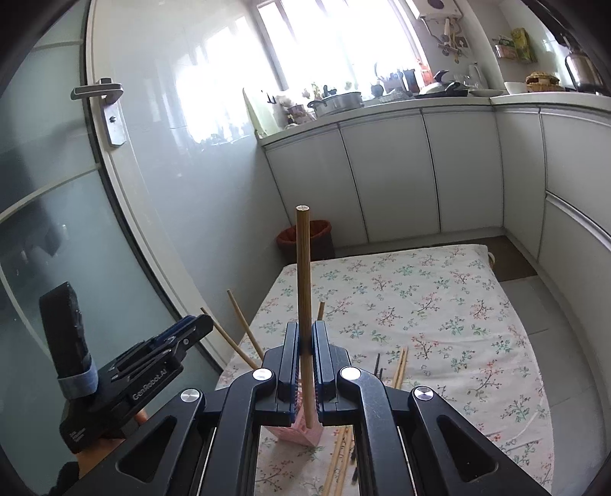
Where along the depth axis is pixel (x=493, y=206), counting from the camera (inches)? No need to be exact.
36 inches
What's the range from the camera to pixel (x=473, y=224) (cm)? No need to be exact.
100 centimeters
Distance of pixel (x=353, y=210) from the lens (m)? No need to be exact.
1.15 meters
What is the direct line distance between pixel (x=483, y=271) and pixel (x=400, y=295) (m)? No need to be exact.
0.23 meters
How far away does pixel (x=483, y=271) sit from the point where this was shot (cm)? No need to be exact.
45 centimeters
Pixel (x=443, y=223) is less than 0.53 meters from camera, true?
No
